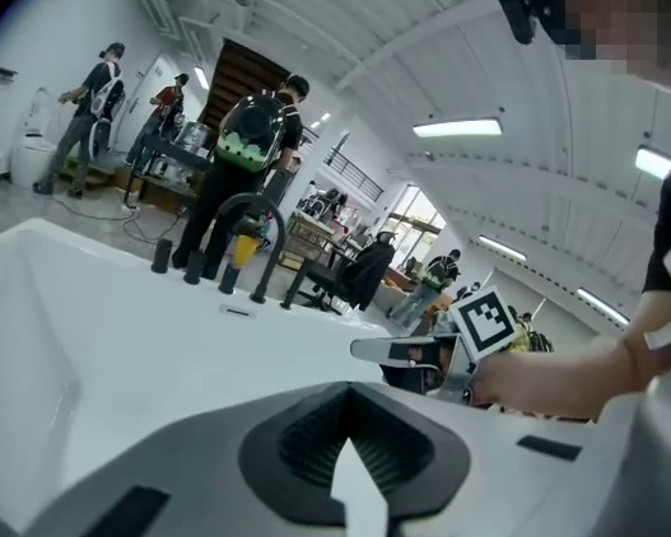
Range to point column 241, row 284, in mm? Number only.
1705
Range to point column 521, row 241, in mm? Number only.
2896
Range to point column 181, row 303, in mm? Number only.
414
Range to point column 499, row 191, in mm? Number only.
2320
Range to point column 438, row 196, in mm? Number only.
3816
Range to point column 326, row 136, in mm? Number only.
2653
